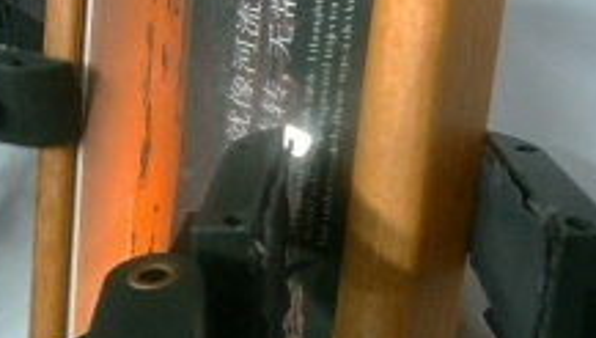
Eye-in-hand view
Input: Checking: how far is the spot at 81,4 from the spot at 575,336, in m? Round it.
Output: Best guess: 0.14 m.
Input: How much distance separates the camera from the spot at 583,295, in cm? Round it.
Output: Estimated at 7 cm.
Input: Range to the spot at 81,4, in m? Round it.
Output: That's 0.16 m.
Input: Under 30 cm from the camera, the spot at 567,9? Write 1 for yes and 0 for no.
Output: 1
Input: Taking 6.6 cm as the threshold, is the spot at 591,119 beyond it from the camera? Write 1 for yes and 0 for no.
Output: 1
